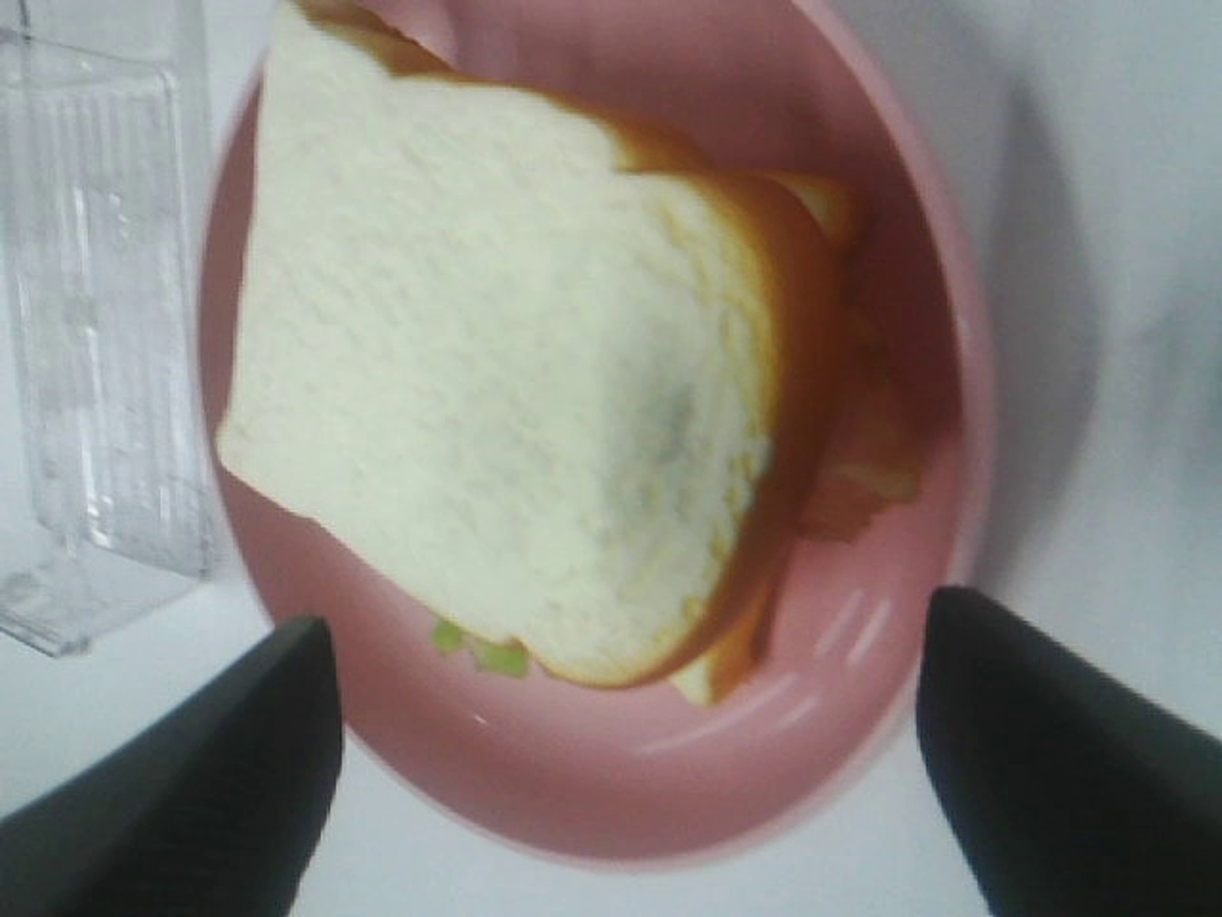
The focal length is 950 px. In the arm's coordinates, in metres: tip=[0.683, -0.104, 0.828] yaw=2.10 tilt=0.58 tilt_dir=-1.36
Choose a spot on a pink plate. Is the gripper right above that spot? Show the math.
Pink plate: at (562, 768)
Spot straight below the gripper: (833, 507)
Offset right in the picture ≈ -0.060 m
Offset up in the picture ≈ -0.073 m
Picture right, in the arm's axes = (cos(yaw), sin(yaw)) = (cos(2.10), sin(2.10)) = (-0.505, 0.863)
Picture up, in the arm's axes = (-sin(yaw), cos(yaw)) = (-0.863, -0.505)
Move = offset right × picture right + offset up × picture up = -0.060 × (-0.505, 0.863) + (-0.073) × (-0.863, -0.505) = (0.093, -0.015) m
Goal = tip + move = (0.683, -0.104) + (0.093, -0.015) = (0.776, -0.119) m
Distance to move = √(0.093² + (-0.015)²) = 0.094 m
Lined up (within 0.02 m)? 0.094 ≥ 0.02, so no
